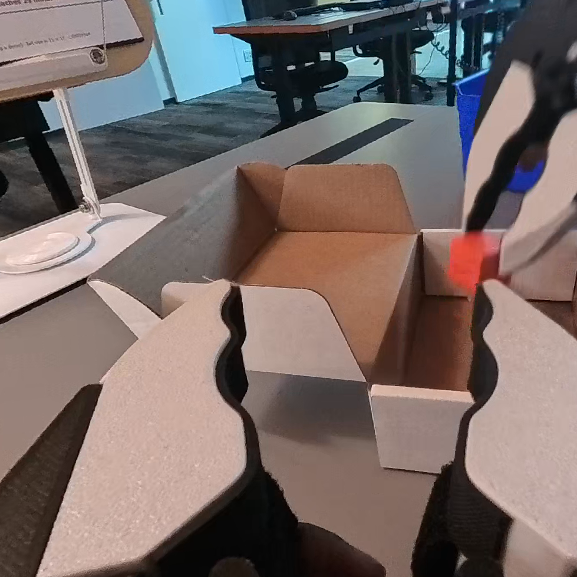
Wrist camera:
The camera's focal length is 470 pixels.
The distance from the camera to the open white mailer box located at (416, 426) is 7.7 inches.
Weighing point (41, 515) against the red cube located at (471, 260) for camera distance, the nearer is point (41, 515).
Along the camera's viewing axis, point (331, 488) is 8.6 inches out.
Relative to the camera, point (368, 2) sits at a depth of 111.2 inches.
